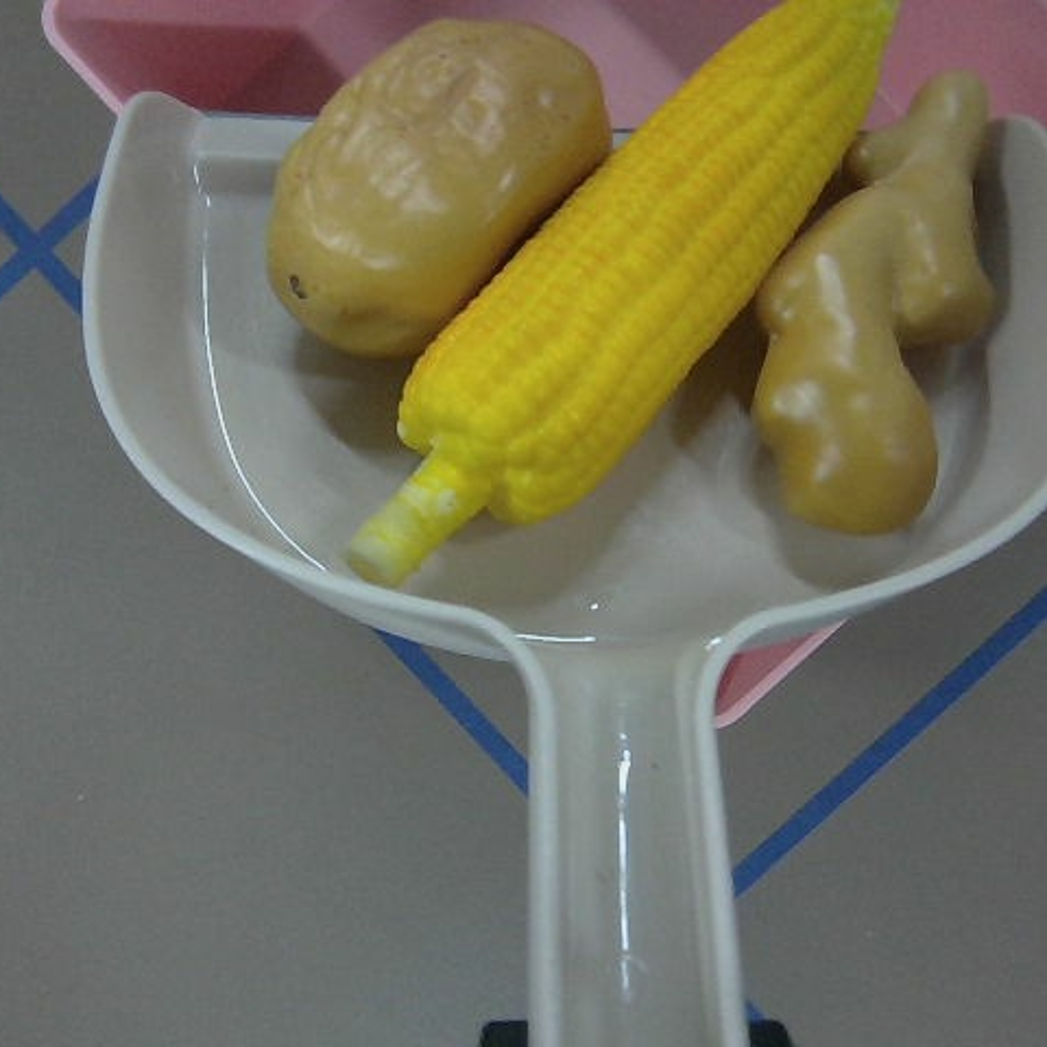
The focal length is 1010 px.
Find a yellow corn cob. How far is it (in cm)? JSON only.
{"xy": [651, 286], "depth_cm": 20.7}
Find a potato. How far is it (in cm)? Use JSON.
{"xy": [435, 173], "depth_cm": 20.4}
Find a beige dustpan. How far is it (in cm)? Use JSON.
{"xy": [258, 417], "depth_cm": 22.7}
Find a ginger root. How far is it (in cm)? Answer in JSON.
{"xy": [867, 328], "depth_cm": 21.7}
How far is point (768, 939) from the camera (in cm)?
41.2
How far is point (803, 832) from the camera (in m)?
0.411
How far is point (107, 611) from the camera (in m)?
0.423
